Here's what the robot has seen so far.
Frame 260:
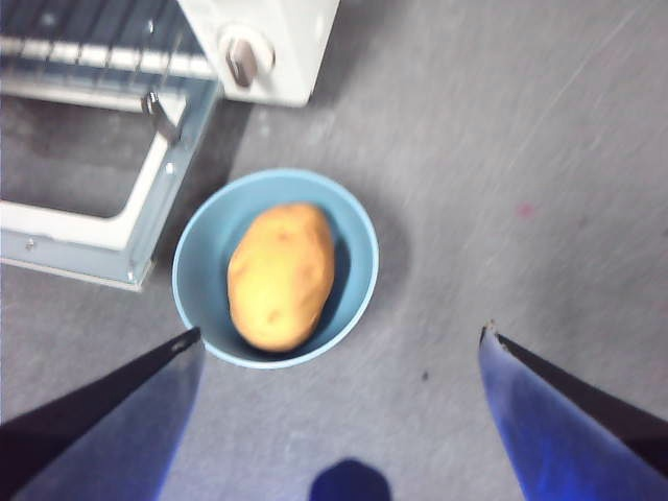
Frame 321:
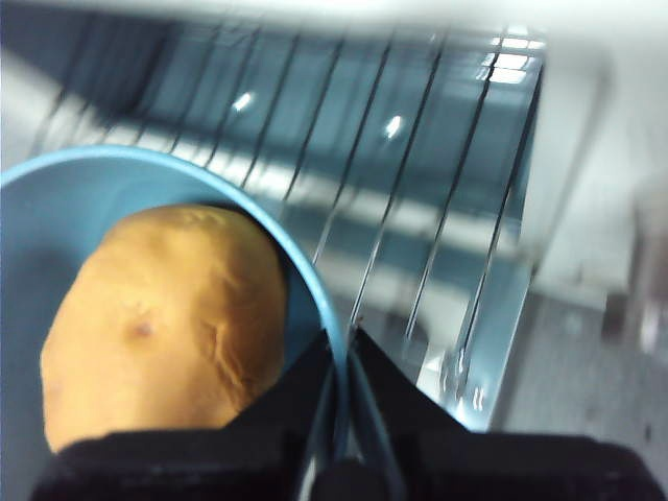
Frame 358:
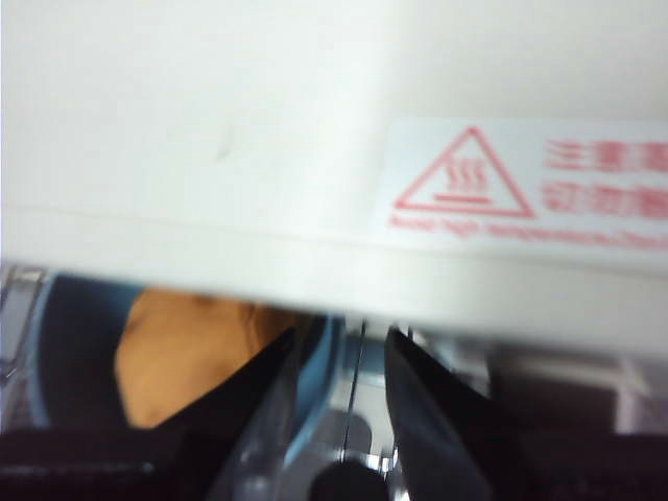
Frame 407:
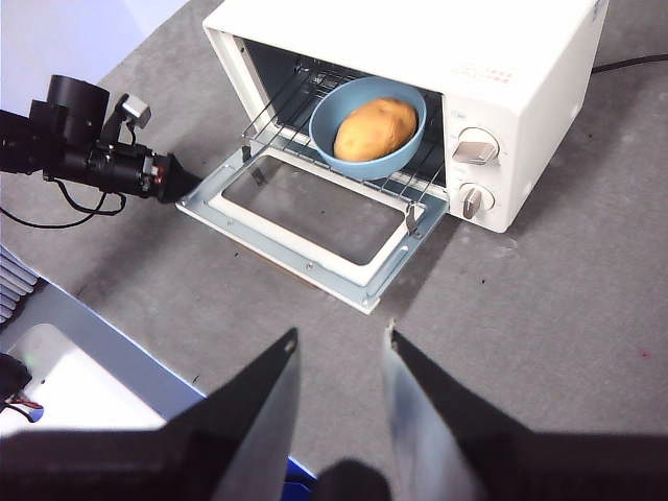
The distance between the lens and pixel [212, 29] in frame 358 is 0.096 metres.
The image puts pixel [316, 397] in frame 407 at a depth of 0.481 metres.
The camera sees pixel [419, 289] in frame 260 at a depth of 0.314 metres.
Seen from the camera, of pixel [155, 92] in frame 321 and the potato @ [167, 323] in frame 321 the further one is pixel [155, 92] in frame 321.
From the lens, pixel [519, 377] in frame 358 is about 0.111 metres away.
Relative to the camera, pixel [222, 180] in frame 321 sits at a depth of 0.109 metres.
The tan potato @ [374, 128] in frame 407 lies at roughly 0.463 metres from the camera.
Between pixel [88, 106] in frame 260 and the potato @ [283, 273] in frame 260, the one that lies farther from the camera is pixel [88, 106] in frame 260.
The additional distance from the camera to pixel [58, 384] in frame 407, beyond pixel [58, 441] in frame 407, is 0.489 metres.
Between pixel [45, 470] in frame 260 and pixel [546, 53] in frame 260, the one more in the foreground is pixel [45, 470] in frame 260.
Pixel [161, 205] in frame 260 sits 0.319 metres from the camera.
